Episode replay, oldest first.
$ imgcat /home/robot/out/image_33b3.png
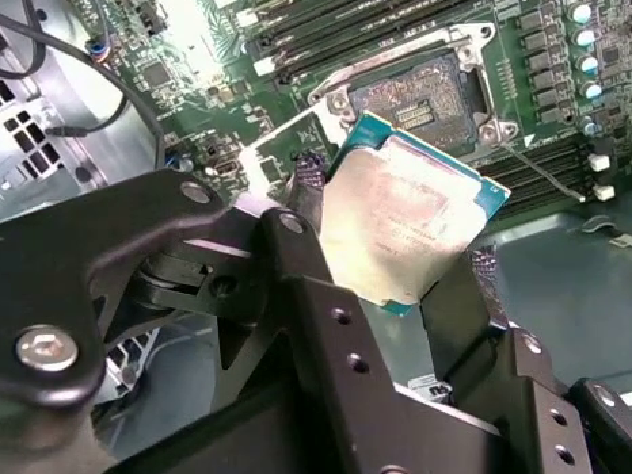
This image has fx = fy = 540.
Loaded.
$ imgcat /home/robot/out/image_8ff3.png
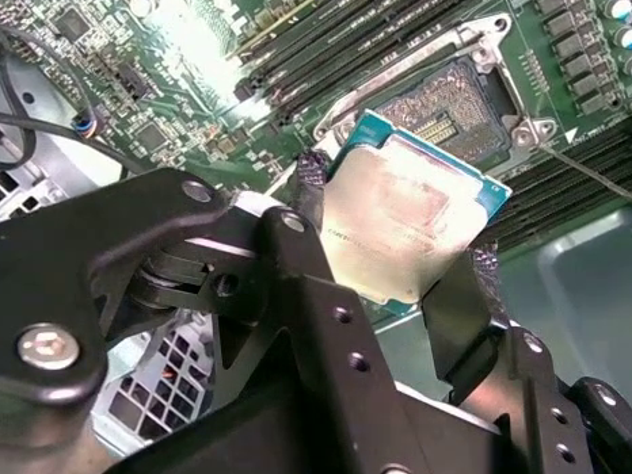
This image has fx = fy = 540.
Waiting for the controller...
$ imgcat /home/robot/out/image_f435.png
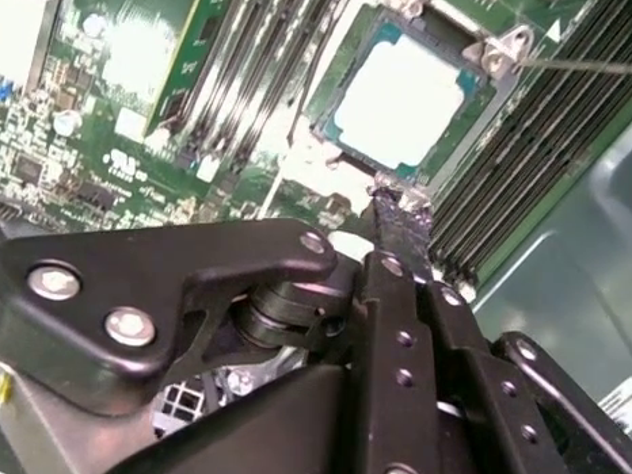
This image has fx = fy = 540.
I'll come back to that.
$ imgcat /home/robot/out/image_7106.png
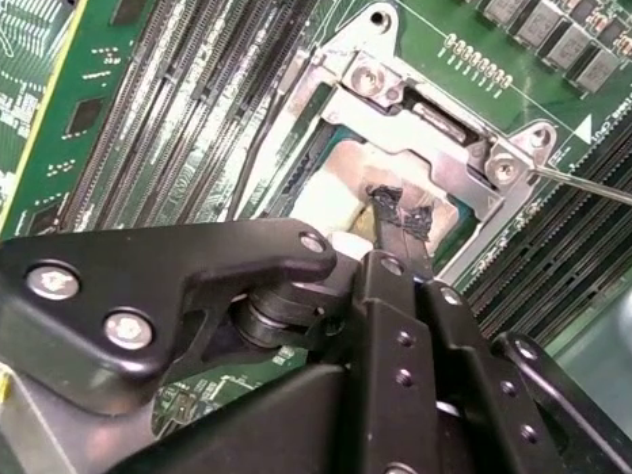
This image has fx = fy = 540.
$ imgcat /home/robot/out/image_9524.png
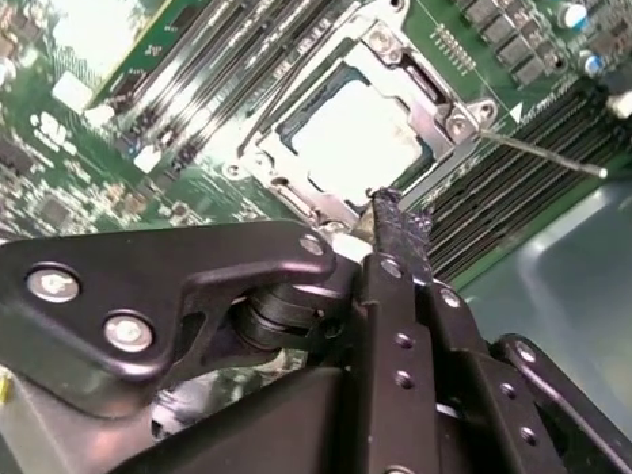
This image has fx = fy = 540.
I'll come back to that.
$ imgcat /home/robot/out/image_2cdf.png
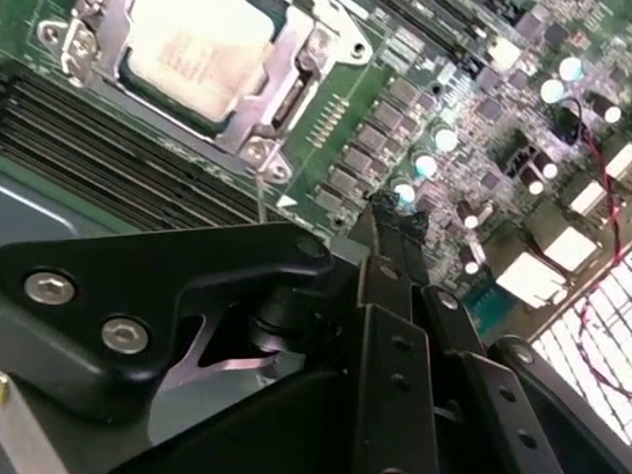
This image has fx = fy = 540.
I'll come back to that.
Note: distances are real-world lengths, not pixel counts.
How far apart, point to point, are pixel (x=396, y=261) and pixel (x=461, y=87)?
approx 10.0 centimeters
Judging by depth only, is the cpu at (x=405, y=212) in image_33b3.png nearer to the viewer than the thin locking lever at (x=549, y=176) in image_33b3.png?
yes
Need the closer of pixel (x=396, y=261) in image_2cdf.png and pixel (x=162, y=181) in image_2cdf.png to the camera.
Pixel (x=396, y=261) in image_2cdf.png, it seems.
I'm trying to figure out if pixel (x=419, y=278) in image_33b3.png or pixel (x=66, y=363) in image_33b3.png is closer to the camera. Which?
Pixel (x=66, y=363) in image_33b3.png sits closer.
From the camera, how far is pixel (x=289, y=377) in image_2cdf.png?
Its depth is about 8.4 centimeters.
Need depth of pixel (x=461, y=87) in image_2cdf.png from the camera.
That's 20.0 centimeters.
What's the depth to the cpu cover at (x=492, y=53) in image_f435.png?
About 21.3 centimeters.
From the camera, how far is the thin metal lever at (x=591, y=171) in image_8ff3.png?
Maybe 26.6 centimeters.
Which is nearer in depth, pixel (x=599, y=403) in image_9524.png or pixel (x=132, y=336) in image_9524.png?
Should be pixel (x=132, y=336) in image_9524.png.
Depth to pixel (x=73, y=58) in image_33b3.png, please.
Pixel (x=73, y=58) in image_33b3.png sits about 31.2 centimeters away.
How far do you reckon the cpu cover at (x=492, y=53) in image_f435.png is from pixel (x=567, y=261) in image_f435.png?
Straight line: 9.2 centimeters.
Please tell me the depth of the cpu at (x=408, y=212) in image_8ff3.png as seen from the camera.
I'd estimate 14.1 centimeters.
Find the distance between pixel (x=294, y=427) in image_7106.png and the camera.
It's about 7.3 centimeters away.
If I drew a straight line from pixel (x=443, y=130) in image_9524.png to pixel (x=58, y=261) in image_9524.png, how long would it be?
Straight line: 17.5 centimeters.
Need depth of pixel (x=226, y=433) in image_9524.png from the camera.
Its depth is about 6.8 centimeters.
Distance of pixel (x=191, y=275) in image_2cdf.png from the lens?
About 8.9 centimeters.
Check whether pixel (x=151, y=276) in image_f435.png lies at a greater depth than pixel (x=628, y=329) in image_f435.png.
no
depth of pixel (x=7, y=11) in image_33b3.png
28.2 centimeters or so.
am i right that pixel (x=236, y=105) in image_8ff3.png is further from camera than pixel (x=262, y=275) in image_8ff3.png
yes
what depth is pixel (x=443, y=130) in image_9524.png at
22.0 centimeters.
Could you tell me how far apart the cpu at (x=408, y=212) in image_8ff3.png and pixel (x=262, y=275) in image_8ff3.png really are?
approx 5.1 centimeters
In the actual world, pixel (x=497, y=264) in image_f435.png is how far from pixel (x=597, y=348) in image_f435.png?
The distance is about 8.3 centimeters.
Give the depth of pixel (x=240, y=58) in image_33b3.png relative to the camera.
I'd say 29.1 centimeters.
